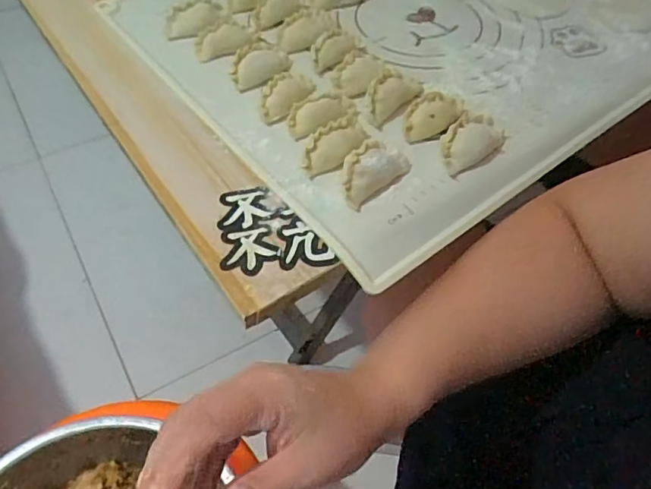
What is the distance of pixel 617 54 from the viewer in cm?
48.7

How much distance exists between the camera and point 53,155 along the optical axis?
3.681 feet

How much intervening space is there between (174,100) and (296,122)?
103mm

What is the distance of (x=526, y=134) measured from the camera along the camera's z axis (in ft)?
1.37

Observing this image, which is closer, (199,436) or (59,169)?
(199,436)

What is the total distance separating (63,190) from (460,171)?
1.03 m

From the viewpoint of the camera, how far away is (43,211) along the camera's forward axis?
115.1 centimetres

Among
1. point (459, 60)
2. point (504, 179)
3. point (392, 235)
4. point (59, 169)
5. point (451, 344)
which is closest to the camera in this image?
point (451, 344)

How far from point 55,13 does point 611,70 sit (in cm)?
50.2

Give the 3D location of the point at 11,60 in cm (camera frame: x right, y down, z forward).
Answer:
(-74.8, -43.9, 127.3)

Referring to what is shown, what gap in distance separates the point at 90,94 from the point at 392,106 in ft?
0.82

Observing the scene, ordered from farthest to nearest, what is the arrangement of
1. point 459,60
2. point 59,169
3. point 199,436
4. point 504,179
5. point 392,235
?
point 59,169
point 459,60
point 504,179
point 392,235
point 199,436

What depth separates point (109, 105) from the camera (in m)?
0.42

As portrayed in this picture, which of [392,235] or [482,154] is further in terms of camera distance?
[482,154]

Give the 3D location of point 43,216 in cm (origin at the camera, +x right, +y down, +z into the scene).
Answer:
(-60.9, -6.1, 115.4)

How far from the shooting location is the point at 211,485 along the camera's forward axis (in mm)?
272

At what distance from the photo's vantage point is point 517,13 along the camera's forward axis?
1.738 ft

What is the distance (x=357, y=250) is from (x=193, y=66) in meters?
0.23

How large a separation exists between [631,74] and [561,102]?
0.09 m

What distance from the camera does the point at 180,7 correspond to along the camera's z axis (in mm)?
481

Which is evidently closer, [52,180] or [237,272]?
[237,272]

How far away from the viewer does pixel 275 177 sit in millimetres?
381

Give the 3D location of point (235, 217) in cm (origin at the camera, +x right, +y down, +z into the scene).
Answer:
(-6.1, -1.8, 36.2)
